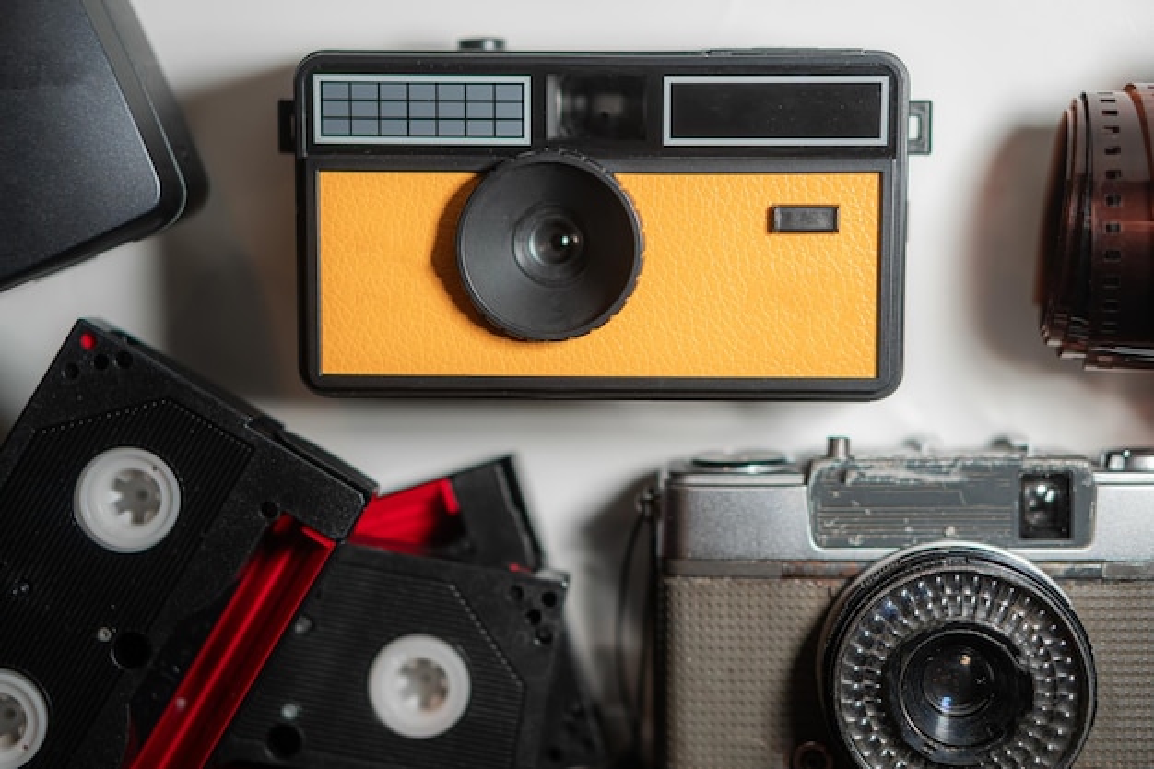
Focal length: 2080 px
Q1. Camera distance of the vintage yellow camera at pixel (x=601, y=222)?
A) 25.8 cm B) 39.6 cm C) 10.9 cm D) 16.8 cm
A1. B

Q2. What's the depth to the black camera lens at pixel (x=548, y=248)?
A) 18.9 cm B) 40.2 cm
A2. B

Q3. Range to the white tape spool at pixel (x=128, y=500)?
A) 39.5 cm B) 19.0 cm
A3. A

Q4. Can you tell how far the point at (x=745, y=543) is from the camera?
A) 39.0 cm B) 79.4 cm
A4. A

Q5. From the camera, how far is the point at (x=723, y=327)?
A) 39.6 cm B) 70.1 cm
A5. A

